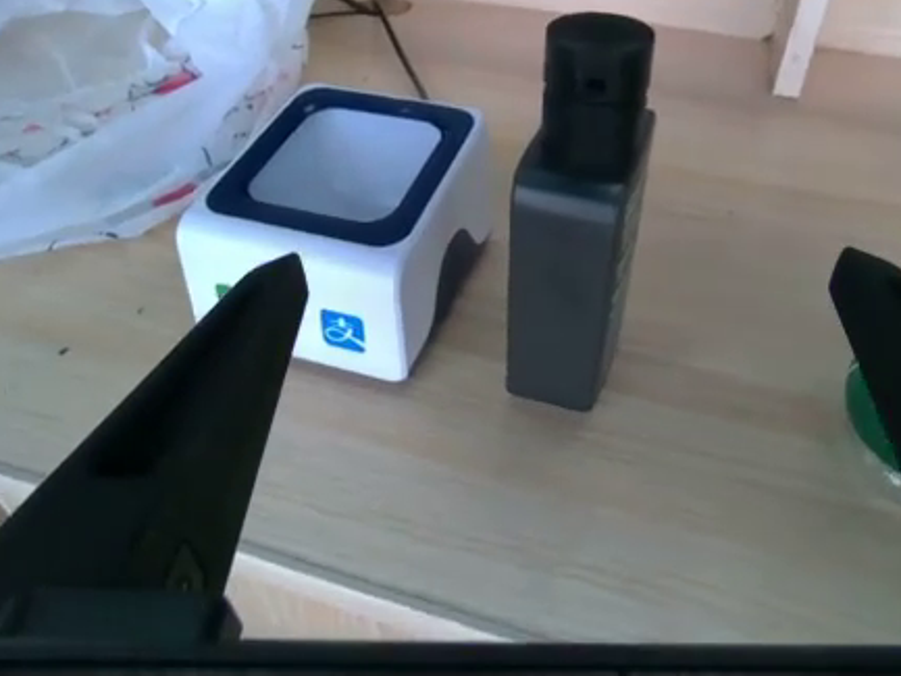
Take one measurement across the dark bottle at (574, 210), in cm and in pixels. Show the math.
Actual span ≈ 14.0 cm
Edges: (545, 401), (605, 13)
Span in pixels = √((605 - 545)² + (401 - 13)²) = 393 px
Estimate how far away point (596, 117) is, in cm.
20.5
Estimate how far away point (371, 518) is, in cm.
23.8
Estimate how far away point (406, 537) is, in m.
0.233
